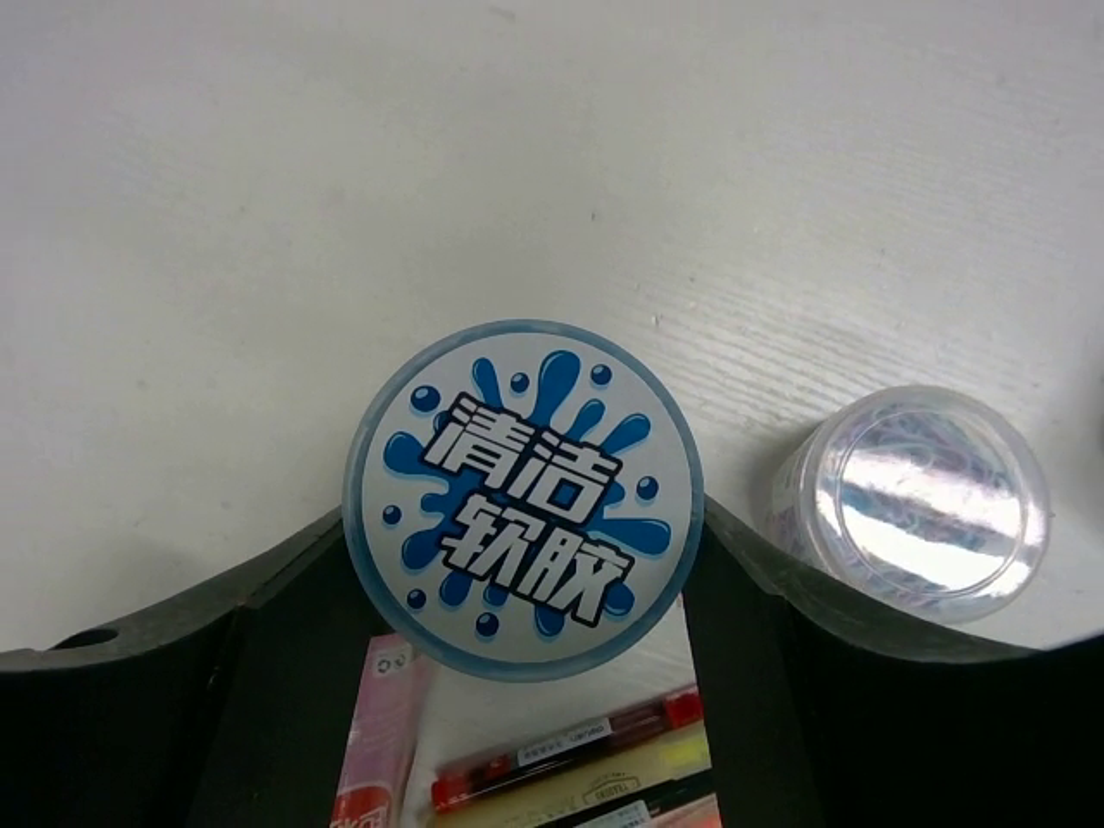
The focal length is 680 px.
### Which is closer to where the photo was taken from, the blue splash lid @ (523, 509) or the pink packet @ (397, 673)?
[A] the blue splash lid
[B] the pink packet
[A] the blue splash lid

